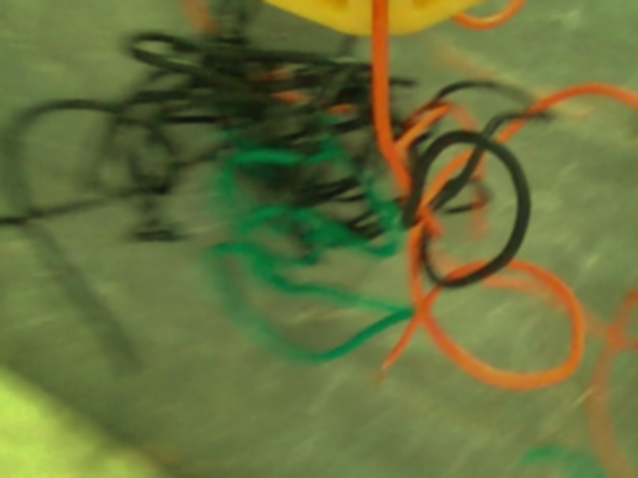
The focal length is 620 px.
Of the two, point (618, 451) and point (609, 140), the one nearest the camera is point (609, 140).
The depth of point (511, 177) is 192 millimetres.
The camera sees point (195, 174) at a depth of 192 millimetres.
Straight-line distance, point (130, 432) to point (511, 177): 155 millimetres.
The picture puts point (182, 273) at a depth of 201 millimetres.
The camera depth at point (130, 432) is 219 millimetres.
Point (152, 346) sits 209 millimetres from the camera.
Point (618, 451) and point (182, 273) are 174 millimetres apart.
